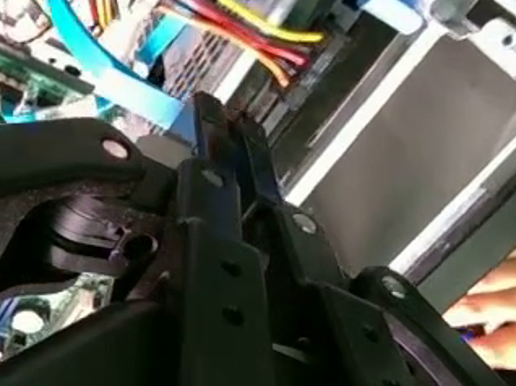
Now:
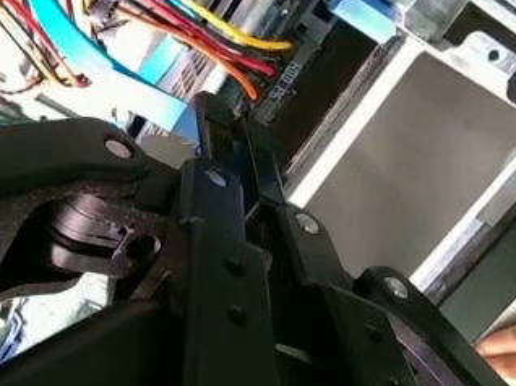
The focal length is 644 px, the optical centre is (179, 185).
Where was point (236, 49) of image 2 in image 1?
[265, 39]
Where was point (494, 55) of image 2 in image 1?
[508, 40]
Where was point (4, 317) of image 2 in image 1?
hidden
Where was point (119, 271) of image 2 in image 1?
on the gripper
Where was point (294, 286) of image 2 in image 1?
on the gripper
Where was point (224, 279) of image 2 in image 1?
on the gripper
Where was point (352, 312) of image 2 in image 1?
on the gripper
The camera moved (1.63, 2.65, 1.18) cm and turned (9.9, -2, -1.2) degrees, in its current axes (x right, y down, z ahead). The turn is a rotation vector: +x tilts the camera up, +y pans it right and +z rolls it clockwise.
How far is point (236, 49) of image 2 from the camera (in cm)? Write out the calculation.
Same point in image 1: (265, 39)
Lens distortion: small
With the camera's turn undone = (265, 39) rotated by (-9.9, 2, 1.2) degrees = (288, 154)
Shift in y = 154 − 49 = 105 px
Pixels from centre = 154 − 185 = -31 px
Depth = (focal length × move down − pixels from centre × move ahead) ÷ shift = (644 × 2.65 − (-31) × 1.18) ÷ 105 = (1706.6 − (-36.58)) ÷ 105 = 1743.18 ÷ 105 = 16.6 cm
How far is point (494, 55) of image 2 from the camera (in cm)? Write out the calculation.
Same point in image 1: (508, 40)
Lens distortion: small
With the camera's turn undone = (508, 40) rotated by (-9.9, 2, 1.2) degrees = (531, 159)
Shift in y = 159 − 55 = 104 px
Pixels from centre = 159 − 185 = -26 px
Depth = (focal length × move down − pixels from centre × move ahead) ÷ shift = (644 × 2.65 − (-26) × 1.18) ÷ 104 = (1706.6 − (-30.68)) ÷ 104 = 1737.28 ÷ 104 = 16.7 cm
